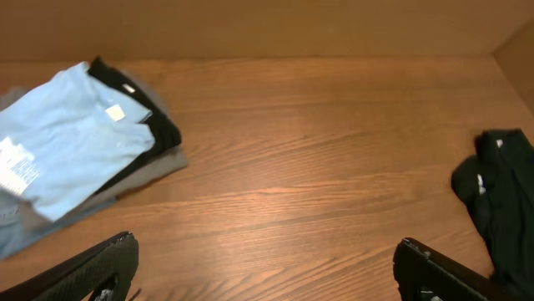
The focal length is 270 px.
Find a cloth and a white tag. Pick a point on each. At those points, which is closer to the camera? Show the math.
Cloth: at (71, 143), depth ~ 43.4 cm
White tag: at (113, 111), depth ~ 48.9 cm
Depths: 43.4 < 48.9
Closer: cloth
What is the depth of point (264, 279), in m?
0.515
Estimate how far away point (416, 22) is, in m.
0.747
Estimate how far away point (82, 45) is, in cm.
60.4
